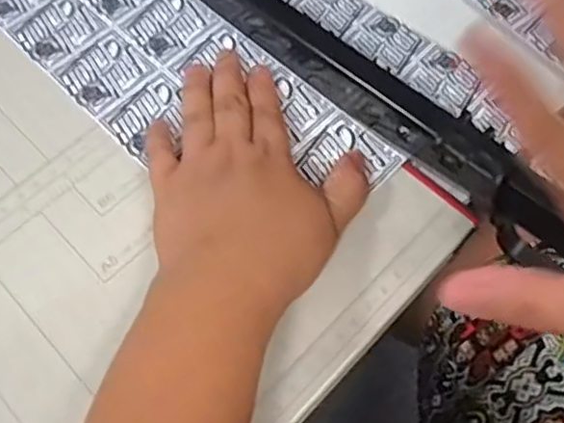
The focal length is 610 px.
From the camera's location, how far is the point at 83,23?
1.129ft

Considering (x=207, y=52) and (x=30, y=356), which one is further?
(x=207, y=52)

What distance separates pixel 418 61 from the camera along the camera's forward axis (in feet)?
1.215

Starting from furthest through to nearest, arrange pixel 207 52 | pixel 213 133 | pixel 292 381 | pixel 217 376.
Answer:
pixel 207 52
pixel 213 133
pixel 292 381
pixel 217 376

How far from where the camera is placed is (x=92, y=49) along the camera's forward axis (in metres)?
0.336

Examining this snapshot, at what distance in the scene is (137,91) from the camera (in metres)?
0.326

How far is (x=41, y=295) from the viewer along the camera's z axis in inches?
10.89

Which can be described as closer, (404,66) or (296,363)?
(296,363)

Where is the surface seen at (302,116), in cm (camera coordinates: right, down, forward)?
(1.1, -5.0, 32.0)

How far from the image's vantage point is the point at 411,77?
36.7 centimetres

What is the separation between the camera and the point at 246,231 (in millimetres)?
240

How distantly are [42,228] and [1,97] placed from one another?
0.279ft

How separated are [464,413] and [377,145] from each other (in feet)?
0.701

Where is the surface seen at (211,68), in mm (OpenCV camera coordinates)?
(-38, -77, 322)

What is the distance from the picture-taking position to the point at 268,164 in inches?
10.91

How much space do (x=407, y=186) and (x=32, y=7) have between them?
0.240 metres

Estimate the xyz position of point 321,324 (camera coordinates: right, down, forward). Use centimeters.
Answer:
(1.8, 5.0, 27.4)

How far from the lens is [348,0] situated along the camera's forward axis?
15.43 inches

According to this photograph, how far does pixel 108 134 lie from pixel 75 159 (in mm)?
21

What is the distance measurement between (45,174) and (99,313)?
0.081 metres

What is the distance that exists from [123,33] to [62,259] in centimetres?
13.8

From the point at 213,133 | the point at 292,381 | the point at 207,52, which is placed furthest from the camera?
the point at 207,52

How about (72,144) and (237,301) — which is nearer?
(237,301)
